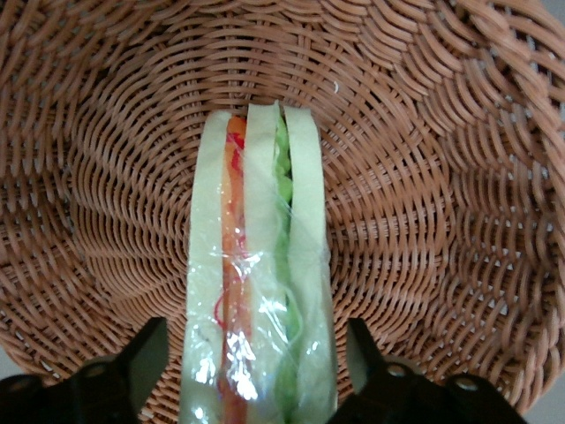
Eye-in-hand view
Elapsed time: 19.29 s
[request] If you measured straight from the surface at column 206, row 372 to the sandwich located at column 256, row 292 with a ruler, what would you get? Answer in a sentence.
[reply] The 3D distance between the surface at column 206, row 372 and the sandwich located at column 256, row 292 comes to 1.1 inches.
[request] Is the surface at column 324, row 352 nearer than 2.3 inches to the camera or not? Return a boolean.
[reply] False
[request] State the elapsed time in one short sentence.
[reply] The elapsed time is 19.29 seconds.
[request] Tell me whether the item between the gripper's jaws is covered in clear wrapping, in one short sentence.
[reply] Yes, it is covered in clear plastic wrapping.
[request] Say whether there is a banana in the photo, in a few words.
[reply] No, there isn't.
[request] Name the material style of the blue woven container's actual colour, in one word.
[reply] Brown
